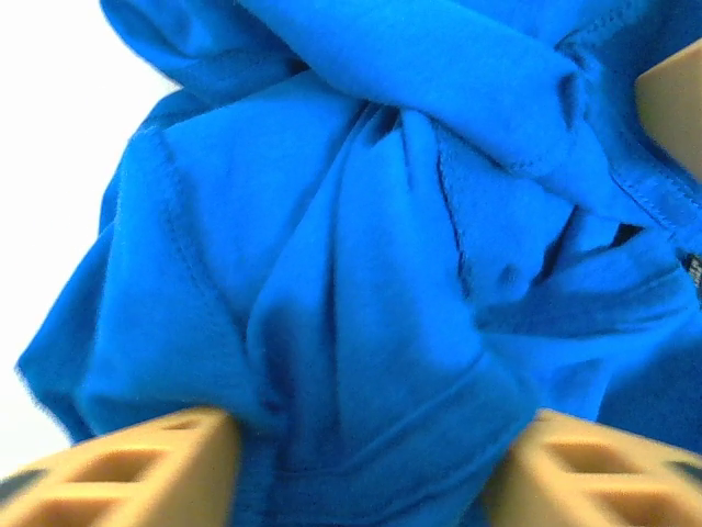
| camera-to-pixel <649, 316> distance | 0.097 m. |
| lens-to-pixel <392, 392> distance | 0.077 m. |
| camera depth of pixel <65, 277> | 0.151 m. |
| Distance (pixel <65, 277>, pixel <392, 392>) | 0.133 m. |
| depth of pixel <630, 272> | 0.100 m. |
| d(pixel <341, 324>, pixel <649, 316>) | 0.072 m. |
| estimated 3D distance, pixel <630, 272> to pixel <641, 211> | 0.015 m. |
| pixel <241, 448> camera range | 0.092 m. |
